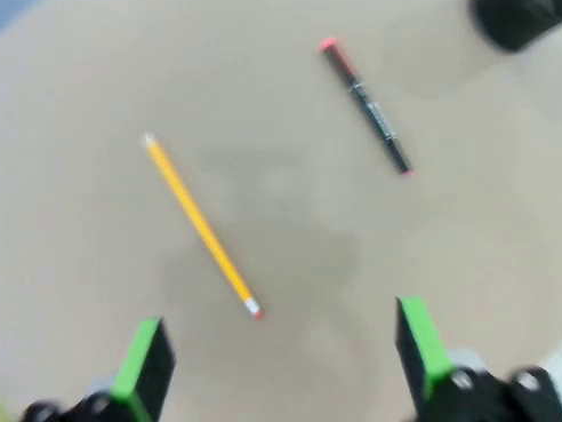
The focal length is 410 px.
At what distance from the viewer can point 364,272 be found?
35.2 centimetres

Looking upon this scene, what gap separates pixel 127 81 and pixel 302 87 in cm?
15.8

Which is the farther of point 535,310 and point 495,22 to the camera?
point 535,310

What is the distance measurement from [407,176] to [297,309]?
14.9 cm

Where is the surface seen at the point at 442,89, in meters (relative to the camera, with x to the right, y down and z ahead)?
(0.149, -0.111, 0.351)

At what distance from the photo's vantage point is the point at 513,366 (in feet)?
1.168

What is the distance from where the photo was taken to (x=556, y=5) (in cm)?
30.0

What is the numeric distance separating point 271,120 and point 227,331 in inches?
7.31

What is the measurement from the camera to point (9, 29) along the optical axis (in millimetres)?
341

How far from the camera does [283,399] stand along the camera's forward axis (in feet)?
1.156

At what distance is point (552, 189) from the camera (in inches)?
13.96

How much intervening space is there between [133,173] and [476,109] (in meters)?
0.320

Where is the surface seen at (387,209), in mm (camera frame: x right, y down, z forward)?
(92, -1, 351)

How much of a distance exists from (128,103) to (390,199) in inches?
9.70

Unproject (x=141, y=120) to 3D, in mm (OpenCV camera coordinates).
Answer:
(-123, -79, 346)

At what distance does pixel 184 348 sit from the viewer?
35.0cm

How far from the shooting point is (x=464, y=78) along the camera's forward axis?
35.2cm

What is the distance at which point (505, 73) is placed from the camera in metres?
0.353

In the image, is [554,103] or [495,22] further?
[554,103]

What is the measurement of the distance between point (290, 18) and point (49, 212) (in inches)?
11.20
